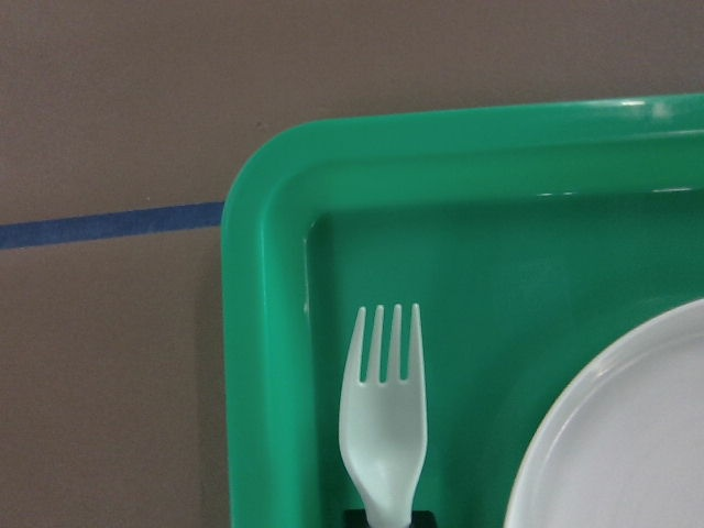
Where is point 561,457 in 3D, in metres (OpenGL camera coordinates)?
(0.071, -0.065, -0.174)

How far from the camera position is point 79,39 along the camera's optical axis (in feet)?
0.691

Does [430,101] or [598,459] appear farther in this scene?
[430,101]

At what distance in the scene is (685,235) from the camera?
0.617 feet

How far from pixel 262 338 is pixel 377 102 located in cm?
10.3

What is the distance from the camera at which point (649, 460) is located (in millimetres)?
175

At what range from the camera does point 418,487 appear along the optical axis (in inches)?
7.19

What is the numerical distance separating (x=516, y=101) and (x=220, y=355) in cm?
15.0

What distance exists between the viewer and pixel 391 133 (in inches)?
6.51

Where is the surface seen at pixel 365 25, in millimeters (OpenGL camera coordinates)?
(5, 96, -204)

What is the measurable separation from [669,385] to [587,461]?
39 mm

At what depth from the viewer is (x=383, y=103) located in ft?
0.657

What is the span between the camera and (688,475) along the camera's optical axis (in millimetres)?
174

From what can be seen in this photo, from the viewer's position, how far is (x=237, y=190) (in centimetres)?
16.6

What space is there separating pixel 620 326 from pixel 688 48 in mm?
111

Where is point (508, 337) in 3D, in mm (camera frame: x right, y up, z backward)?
(57, -26, -187)

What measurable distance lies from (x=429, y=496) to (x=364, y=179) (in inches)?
4.50

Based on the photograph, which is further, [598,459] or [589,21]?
[589,21]

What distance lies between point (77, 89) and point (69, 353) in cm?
10.7

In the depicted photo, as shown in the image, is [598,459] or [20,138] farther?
[20,138]

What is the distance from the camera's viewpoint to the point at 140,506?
0.622 feet
